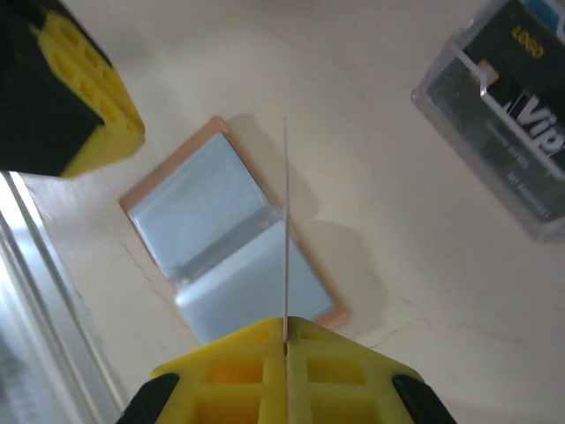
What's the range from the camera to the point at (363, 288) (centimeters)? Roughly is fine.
21
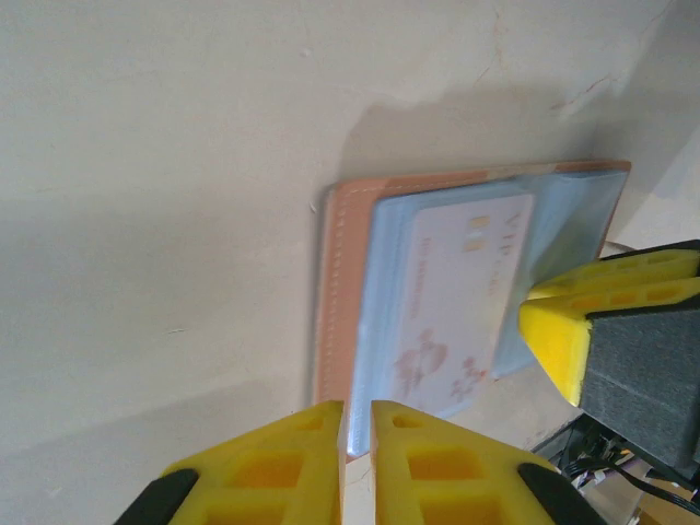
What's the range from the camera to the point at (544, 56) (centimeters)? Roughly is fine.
14
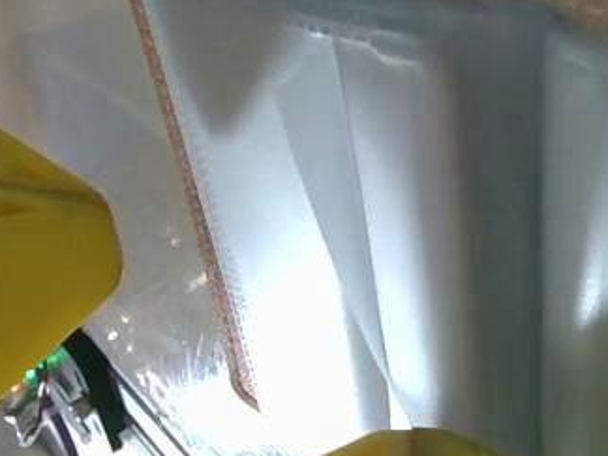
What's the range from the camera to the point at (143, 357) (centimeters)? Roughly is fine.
26
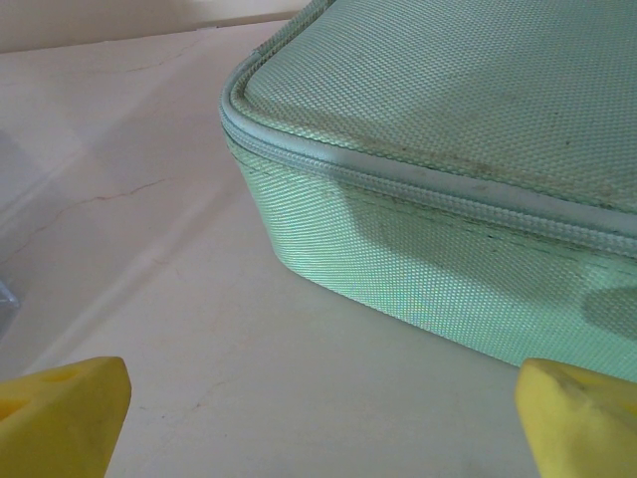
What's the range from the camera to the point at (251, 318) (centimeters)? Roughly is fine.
18
